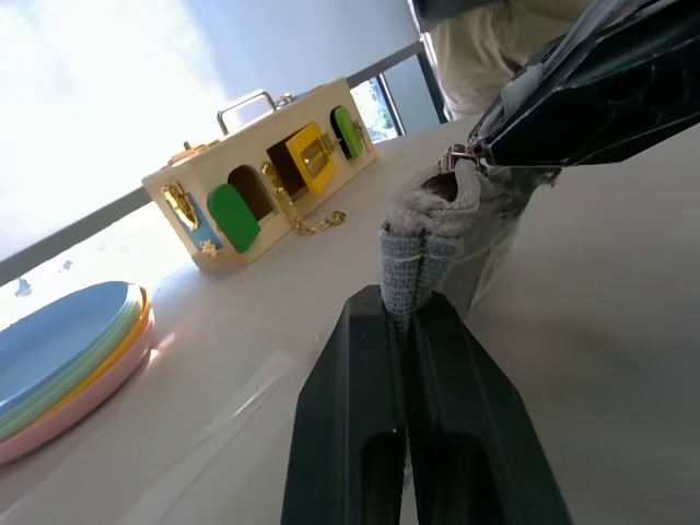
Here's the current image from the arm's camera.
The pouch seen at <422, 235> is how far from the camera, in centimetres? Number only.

7.7

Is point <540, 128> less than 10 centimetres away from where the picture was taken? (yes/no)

yes

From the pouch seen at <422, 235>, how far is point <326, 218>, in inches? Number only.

16.3

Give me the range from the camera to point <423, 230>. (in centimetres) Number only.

7.7

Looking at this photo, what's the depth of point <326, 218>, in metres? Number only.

0.487

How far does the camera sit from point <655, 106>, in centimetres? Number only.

7.5

